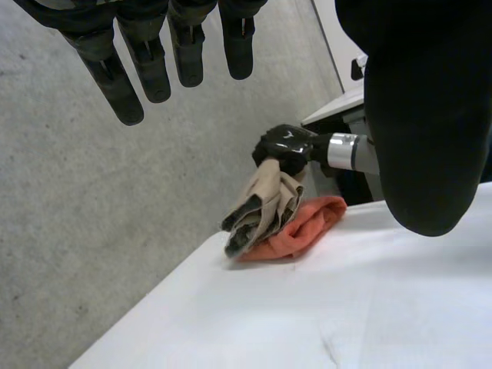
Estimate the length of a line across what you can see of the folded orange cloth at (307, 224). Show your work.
True span ≈ 20.9 cm
Endpoints: (267, 260), (339, 197)
Span in pixels = √((339 − 267)² + (260 − 197)²) = 96 px
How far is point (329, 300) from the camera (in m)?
0.439
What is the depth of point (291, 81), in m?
1.743
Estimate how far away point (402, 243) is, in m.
0.495
